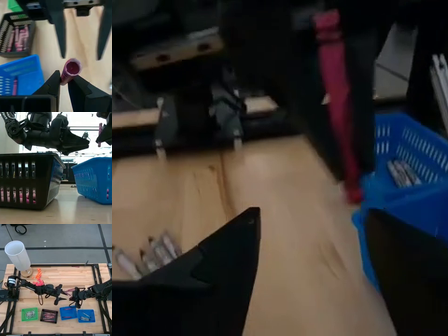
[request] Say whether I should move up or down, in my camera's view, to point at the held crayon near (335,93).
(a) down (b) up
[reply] (b)
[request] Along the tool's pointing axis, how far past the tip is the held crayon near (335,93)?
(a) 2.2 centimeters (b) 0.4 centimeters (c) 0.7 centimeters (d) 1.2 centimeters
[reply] (a)
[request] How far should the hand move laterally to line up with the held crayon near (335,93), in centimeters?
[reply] Right by 0.8 centimeters.
